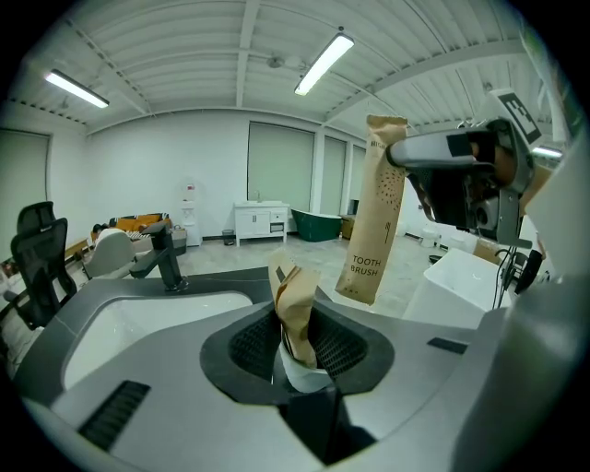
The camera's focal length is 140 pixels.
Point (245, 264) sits 209 centimeters from the camera.
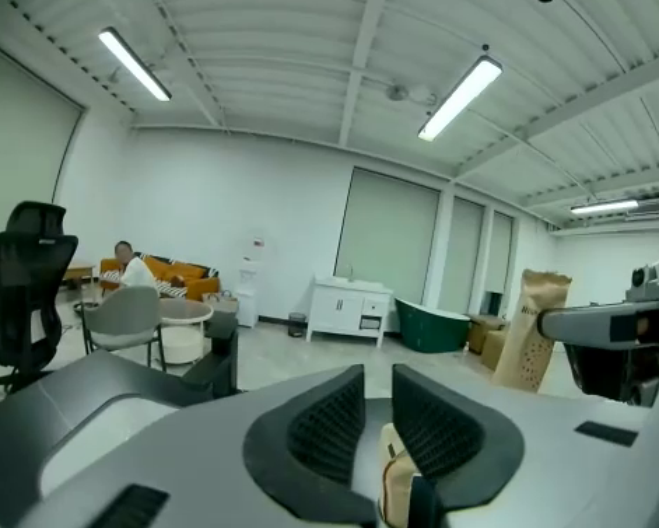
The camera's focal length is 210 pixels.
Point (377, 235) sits 349 centimeters from the camera.
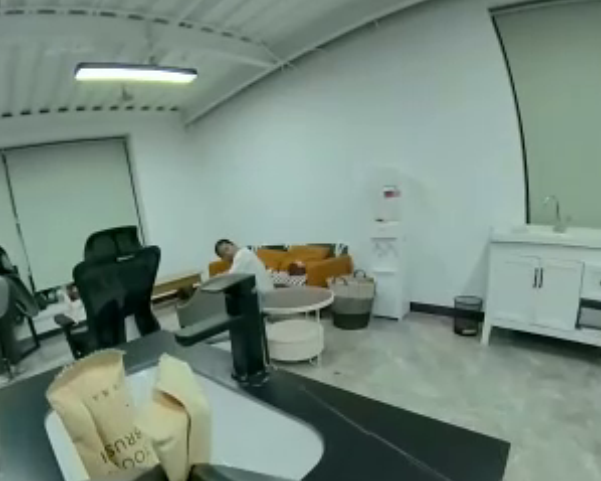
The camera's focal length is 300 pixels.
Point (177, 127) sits 474 centimeters from the camera.
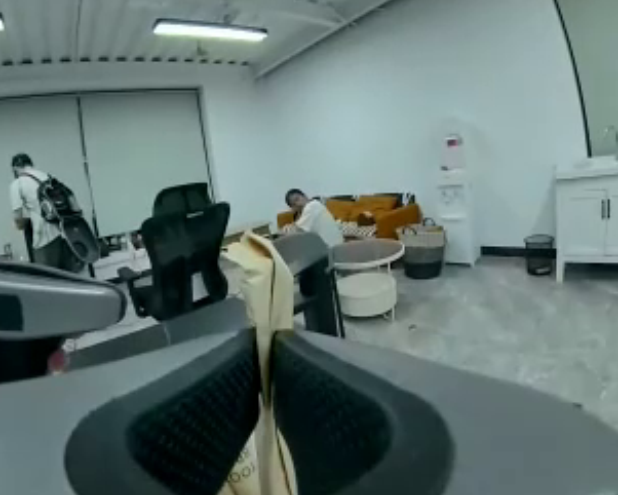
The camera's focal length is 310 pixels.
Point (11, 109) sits 262 centimeters from the camera.
